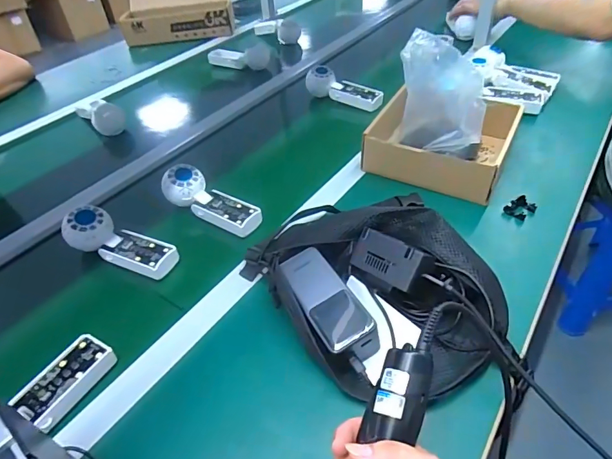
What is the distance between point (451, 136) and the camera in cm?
62.8

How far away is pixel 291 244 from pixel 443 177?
0.862 feet

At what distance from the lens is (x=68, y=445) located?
36.9 centimetres

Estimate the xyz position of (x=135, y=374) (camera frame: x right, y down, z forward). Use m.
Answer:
(-0.183, 0.156, 0.443)

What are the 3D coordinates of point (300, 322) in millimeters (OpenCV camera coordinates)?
(-5, 96, 427)

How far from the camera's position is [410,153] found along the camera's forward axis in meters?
0.620

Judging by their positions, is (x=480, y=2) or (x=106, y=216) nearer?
(x=106, y=216)

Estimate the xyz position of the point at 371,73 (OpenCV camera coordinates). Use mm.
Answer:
(217, -519, 1378)

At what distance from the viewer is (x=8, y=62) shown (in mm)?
1060

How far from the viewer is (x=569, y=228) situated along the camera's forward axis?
1.860 ft

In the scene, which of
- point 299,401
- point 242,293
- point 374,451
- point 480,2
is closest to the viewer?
point 374,451

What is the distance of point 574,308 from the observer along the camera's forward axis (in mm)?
1219

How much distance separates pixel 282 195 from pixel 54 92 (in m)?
0.700

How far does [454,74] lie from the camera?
1.952ft

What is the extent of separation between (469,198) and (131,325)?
1.776 ft

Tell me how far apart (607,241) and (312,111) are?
0.864 m

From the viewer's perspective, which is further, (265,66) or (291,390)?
(265,66)

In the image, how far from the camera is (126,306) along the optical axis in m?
0.623

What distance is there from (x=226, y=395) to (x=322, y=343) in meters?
0.114

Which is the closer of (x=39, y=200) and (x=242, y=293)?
(x=242, y=293)

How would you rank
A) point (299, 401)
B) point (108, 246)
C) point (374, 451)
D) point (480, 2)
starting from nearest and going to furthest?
point (374, 451) < point (299, 401) < point (108, 246) < point (480, 2)

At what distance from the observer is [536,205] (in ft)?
1.941

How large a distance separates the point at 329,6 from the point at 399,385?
1874 mm
